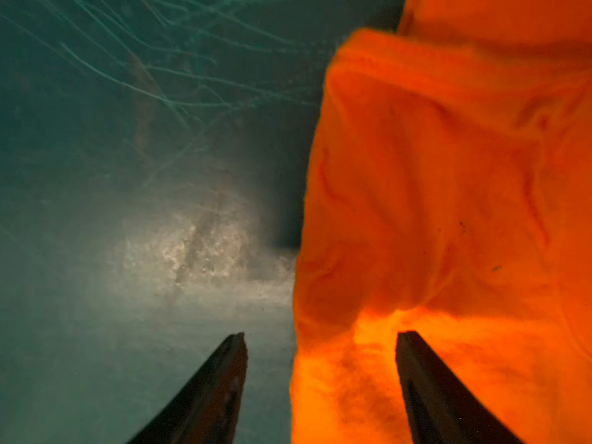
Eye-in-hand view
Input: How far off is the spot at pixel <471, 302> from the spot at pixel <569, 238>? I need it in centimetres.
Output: 5.0 centimetres
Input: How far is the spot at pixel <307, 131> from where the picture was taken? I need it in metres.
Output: 0.104 metres
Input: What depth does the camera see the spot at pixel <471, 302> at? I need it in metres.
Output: 0.104 metres
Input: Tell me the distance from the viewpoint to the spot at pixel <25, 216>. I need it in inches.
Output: 4.5 inches
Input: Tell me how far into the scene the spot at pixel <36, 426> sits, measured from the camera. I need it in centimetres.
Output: 15.0 centimetres
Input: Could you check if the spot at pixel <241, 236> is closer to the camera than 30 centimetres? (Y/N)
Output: Y
